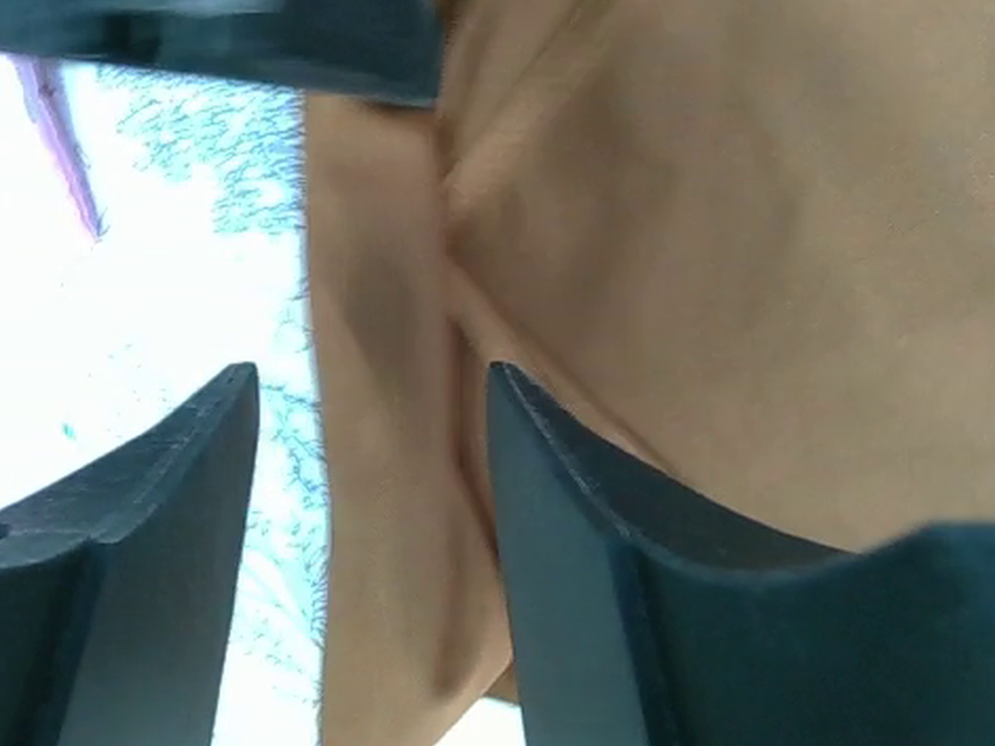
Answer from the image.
Prompt: How far ahead, along the approach direction, is the cloth near column 723, row 182 from the gripper fingers?
Response: 4.4 centimetres

Prompt: So is the cloth near column 723, row 182 left of the fingers, or right of them?
Response: Right

